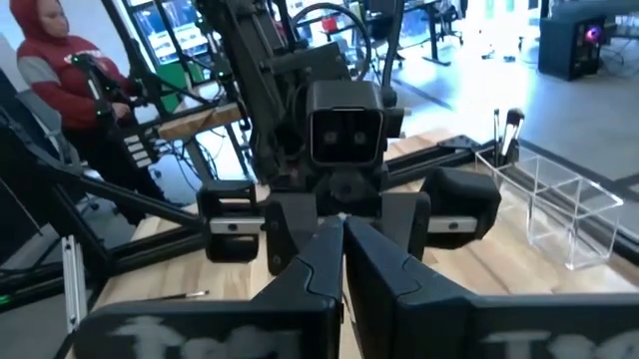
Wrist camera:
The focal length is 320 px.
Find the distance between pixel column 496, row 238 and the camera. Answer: 44.0 cm
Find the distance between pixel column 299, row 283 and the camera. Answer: 6.3 cm
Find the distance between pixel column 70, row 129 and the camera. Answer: 155.0 cm
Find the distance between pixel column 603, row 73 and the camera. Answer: 269.5 cm
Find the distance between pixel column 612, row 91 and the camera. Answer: 238.6 cm
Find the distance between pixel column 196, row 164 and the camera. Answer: 161.1 cm
